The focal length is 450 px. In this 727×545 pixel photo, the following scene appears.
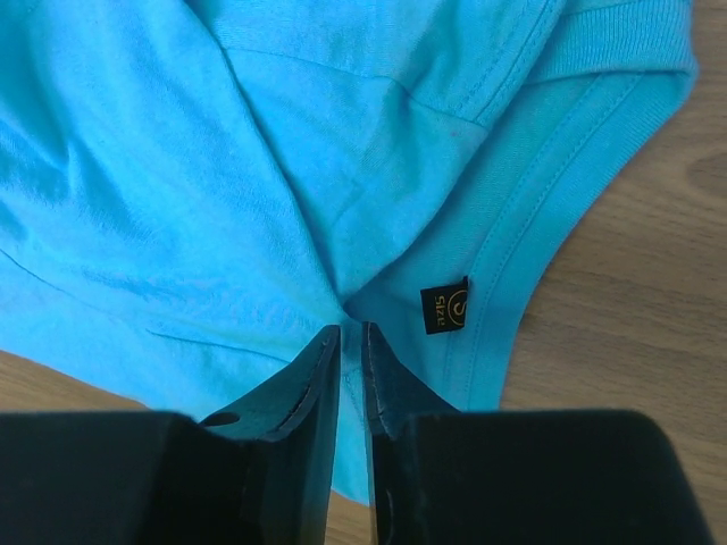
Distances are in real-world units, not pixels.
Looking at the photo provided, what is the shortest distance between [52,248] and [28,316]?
0.053 m

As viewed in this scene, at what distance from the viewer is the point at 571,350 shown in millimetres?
162

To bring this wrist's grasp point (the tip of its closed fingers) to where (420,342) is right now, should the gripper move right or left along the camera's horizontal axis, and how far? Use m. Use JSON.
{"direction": "right", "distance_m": 0.026}

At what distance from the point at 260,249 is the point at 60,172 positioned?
9.6 centimetres

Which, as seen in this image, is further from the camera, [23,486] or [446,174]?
[446,174]

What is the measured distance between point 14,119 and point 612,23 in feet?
0.714

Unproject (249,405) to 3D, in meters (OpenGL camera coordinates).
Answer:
(-0.021, -0.024, -0.082)

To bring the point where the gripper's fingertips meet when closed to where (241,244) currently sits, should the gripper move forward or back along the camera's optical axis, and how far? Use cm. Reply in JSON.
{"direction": "forward", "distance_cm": 1.9}

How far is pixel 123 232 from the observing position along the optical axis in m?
0.185

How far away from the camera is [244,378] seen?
0.656ft

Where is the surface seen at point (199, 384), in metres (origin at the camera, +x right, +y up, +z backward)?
(-0.076, -0.049, -0.204)

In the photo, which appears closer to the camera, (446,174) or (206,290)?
(446,174)

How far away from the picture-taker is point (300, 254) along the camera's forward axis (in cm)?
16.2

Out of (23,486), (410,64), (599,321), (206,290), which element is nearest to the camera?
(23,486)

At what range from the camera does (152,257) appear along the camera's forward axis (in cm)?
18.6

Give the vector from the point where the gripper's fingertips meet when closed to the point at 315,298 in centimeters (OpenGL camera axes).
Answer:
(-1.3, 1.1, -1.7)

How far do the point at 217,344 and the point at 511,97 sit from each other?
151mm

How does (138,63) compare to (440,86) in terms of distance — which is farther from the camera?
(138,63)

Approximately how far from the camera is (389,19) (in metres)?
0.132

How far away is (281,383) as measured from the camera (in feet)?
0.307

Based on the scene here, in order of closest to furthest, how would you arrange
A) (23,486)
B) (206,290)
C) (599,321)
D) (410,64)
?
(23,486)
(410,64)
(599,321)
(206,290)

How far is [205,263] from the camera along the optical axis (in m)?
0.180

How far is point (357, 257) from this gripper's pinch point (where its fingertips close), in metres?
0.028

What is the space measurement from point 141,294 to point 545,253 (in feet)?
0.533

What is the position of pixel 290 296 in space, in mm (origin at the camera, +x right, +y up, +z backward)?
(-29, -8, -170)

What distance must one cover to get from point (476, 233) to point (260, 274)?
0.266 feet

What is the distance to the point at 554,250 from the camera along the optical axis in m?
0.149
